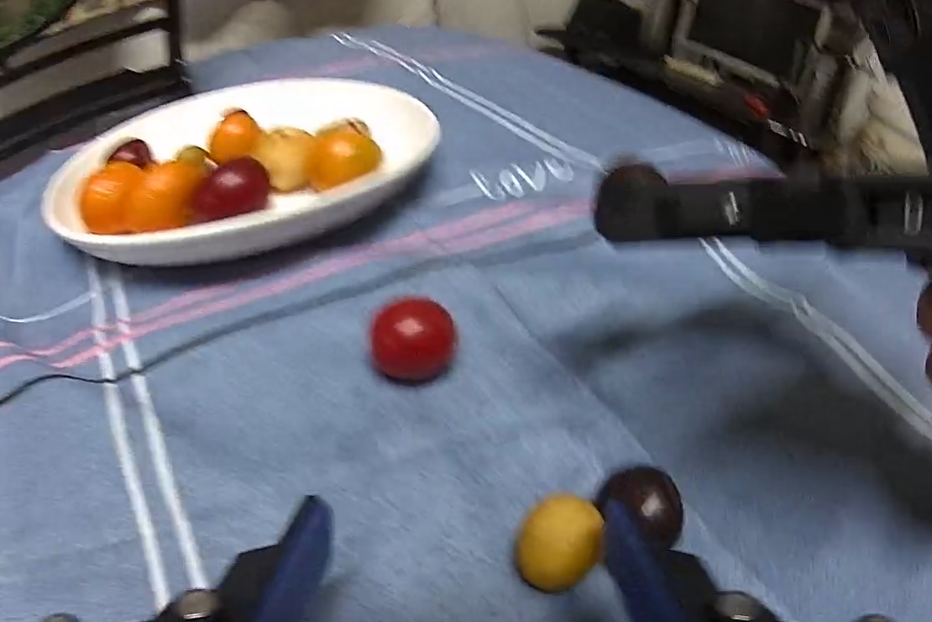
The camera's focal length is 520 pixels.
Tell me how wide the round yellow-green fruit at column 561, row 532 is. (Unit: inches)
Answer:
1.1
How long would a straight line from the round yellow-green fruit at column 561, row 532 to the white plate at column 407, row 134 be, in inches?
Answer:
10.8
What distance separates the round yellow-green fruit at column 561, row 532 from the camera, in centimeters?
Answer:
13.3
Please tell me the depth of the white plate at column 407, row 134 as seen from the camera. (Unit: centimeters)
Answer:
31.2
